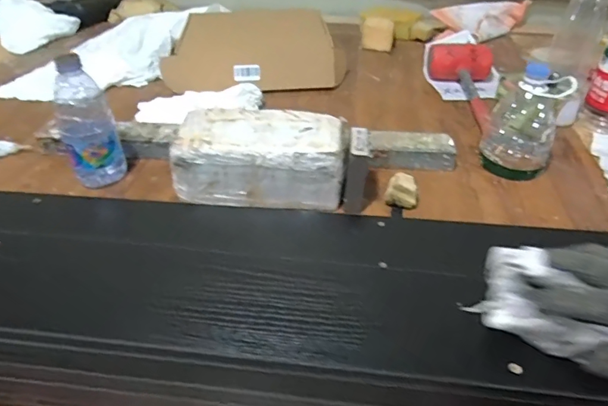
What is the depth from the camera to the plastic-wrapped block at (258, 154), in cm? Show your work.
Edge pixels: (168, 152), (345, 162)
Physical span parallel to the image plane ≈ 25.1 cm
Apparent span = √((345 − 168)² + (162 − 152)²) = 177 px
Focal length ≈ 460 px
Distance = focal length × physical span ÷ apparent span = 460 × 25.1 ÷ 177 = 65.2 cm
